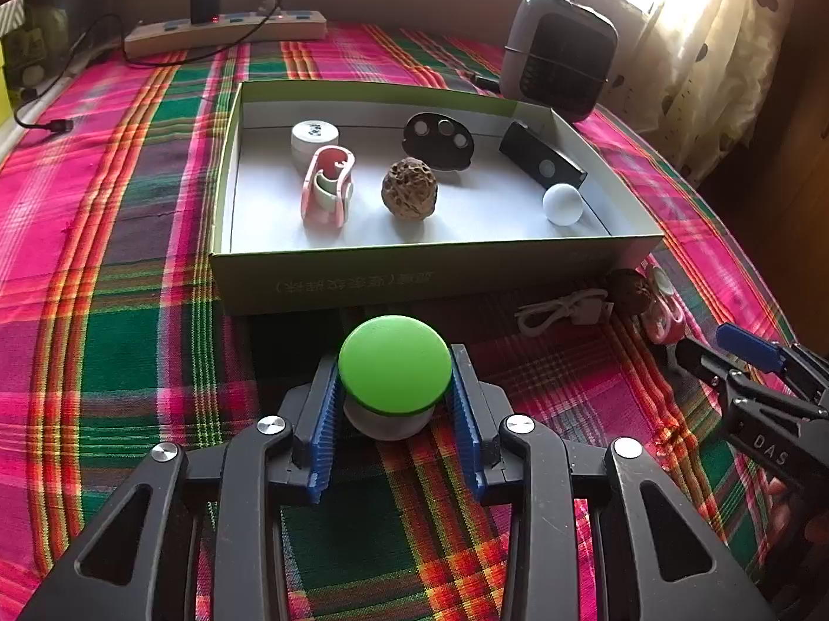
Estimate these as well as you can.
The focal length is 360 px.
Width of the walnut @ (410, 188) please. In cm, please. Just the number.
2.7
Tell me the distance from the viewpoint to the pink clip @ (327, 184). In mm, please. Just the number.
175
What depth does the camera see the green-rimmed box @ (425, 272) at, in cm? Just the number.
13.8
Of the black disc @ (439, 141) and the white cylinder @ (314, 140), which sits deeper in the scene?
black disc
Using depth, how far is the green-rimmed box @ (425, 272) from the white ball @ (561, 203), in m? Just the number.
0.118
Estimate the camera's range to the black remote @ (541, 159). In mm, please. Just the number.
234
